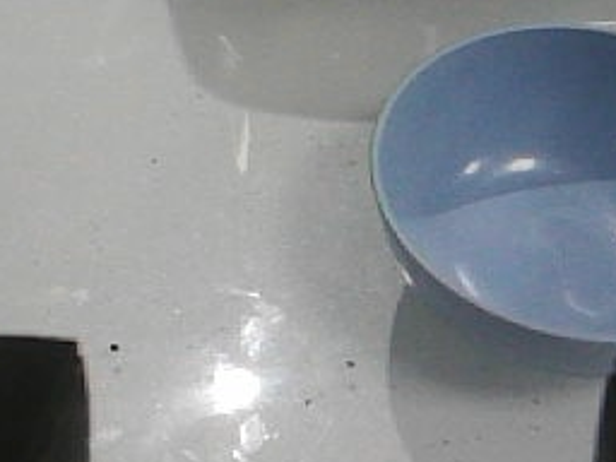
**Report the depth value at the point at column 496, row 56.
1) 413 mm
2) 274 mm**
1)

**Which would the camera see as farther away: the point at column 229, row 162 or the point at column 224, row 460?
1) the point at column 224, row 460
2) the point at column 229, row 162**
2)

**Work out which of the point at column 37, row 316 and the point at column 294, row 63 is closer to the camera.
1) the point at column 37, row 316
2) the point at column 294, row 63**
1)

**Where along the depth axis is the point at column 352, row 123, counting from the camera?
1) 461 mm
2) 185 mm
3) 292 mm
4) 728 mm**
1)

**The point at column 499, row 83 — depth?
1) 418 mm
2) 248 mm
3) 147 mm
4) 87 mm**
1)

